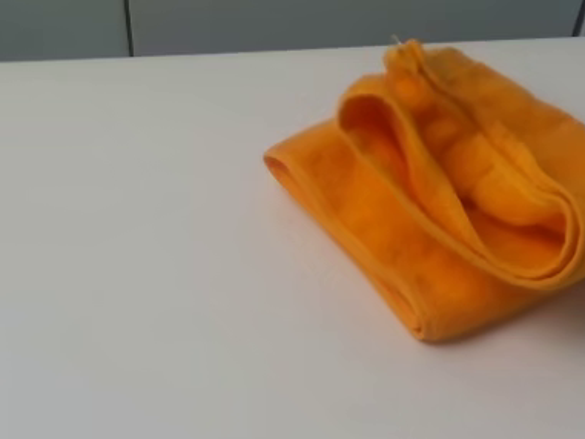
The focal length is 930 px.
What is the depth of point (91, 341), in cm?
50.8
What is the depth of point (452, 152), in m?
0.513
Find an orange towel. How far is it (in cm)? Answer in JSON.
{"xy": [475, 201], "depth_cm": 50.2}
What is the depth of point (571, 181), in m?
0.492
